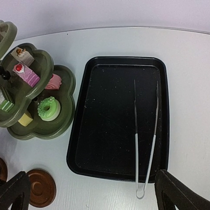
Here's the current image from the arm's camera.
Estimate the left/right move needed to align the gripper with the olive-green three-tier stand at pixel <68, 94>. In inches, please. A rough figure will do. left: 3in
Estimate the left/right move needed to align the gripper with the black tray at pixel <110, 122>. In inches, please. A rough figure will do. right: 2in
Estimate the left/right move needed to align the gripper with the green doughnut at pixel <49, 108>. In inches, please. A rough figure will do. left: 5in
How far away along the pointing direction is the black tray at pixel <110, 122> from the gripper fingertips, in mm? 266mm
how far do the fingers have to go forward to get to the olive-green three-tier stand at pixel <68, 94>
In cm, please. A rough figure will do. 34cm
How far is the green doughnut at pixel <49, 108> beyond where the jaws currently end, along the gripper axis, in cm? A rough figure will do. 32cm
